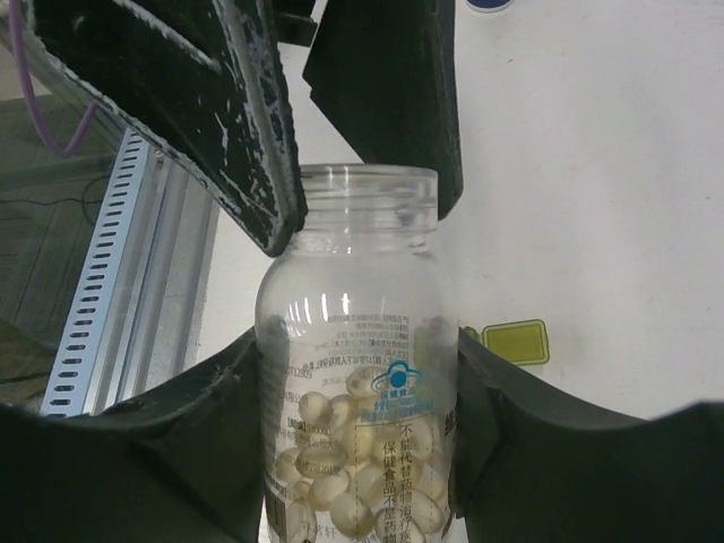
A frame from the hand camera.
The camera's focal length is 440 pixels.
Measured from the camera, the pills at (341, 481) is 9 cm away.
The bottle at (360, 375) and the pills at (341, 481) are 2 cm apart.
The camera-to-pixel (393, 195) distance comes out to 9 cm.
